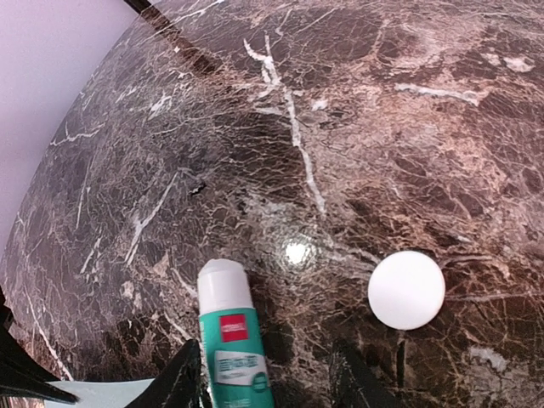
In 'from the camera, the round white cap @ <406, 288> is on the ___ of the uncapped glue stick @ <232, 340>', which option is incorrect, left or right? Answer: left
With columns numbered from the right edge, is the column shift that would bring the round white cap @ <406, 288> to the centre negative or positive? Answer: positive
